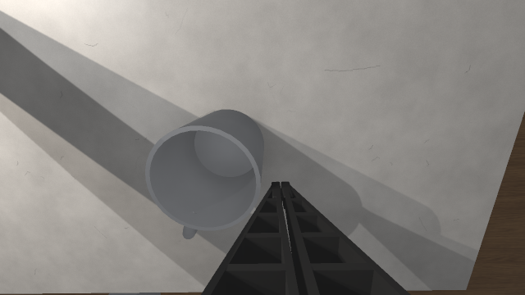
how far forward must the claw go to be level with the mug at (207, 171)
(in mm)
65

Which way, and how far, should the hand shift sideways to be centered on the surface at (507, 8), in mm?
right by 194

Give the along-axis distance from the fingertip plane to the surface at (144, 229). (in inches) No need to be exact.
3

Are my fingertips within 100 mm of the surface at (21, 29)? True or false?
false

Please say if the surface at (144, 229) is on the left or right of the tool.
left

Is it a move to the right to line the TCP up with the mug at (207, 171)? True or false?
false

